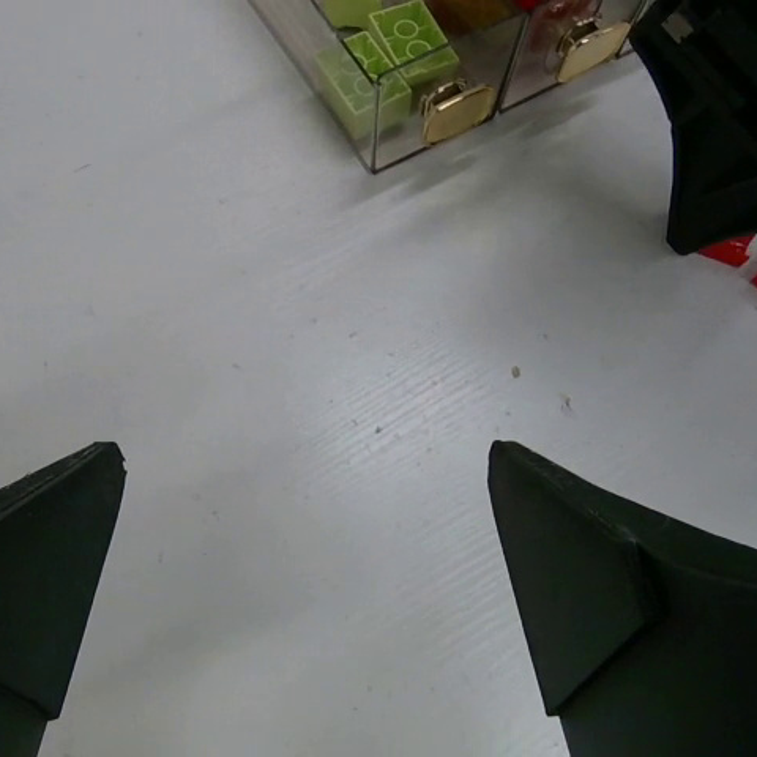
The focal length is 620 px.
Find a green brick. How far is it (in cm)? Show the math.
Position in the image: (349, 90)
Opposite edges: (335, 48), (390, 126)
Size in the image = √((390 − 335)² + (126 − 48)²) = 95 px
Actual size ≈ 4.4 cm
Distance = focal length × actual size ÷ size in the image = 620 × 4.4 ÷ 95 = 28.7 cm
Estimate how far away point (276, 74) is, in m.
0.35
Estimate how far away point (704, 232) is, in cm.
28.1
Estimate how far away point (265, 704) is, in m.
0.25
